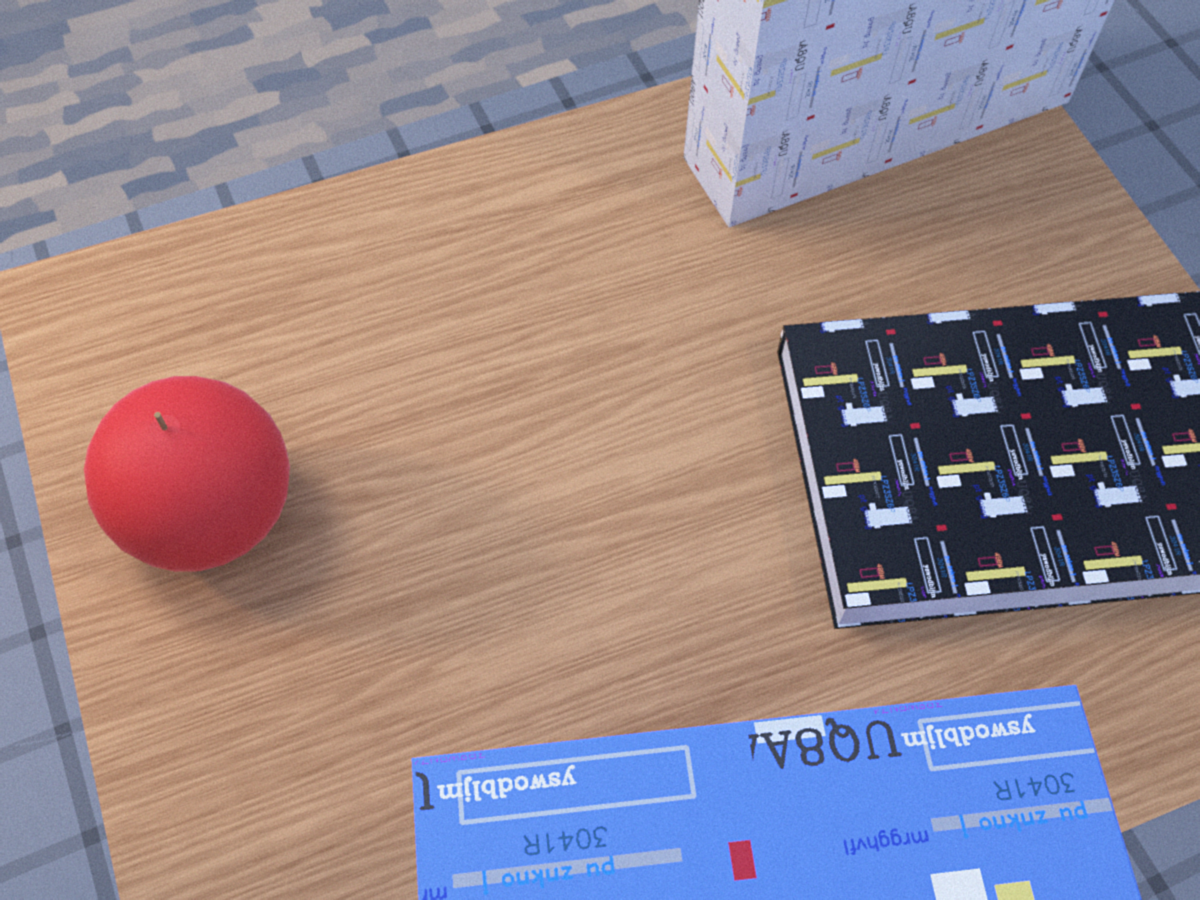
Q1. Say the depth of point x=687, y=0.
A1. The camera is 1.760 m from point x=687, y=0.

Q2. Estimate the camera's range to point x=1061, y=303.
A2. I'd say 0.627 m.

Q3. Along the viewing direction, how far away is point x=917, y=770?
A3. About 0.307 m.

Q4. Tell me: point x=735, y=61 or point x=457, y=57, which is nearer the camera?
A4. Point x=735, y=61, it seems.

